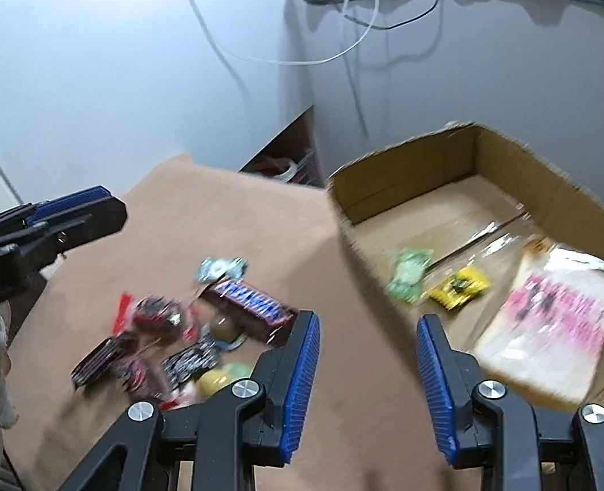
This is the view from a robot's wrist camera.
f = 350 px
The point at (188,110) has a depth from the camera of 53.1 centimetres.
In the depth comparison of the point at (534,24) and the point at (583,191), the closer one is the point at (583,191).
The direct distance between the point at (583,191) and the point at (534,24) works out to 39.5 centimetres.
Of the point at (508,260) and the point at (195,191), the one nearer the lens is the point at (508,260).
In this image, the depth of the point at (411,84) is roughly 61.2 centimetres.
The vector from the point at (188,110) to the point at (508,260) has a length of 51.2 centimetres.
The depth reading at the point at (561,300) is 17.4 centimetres.
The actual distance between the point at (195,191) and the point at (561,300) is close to 40.1 centimetres.
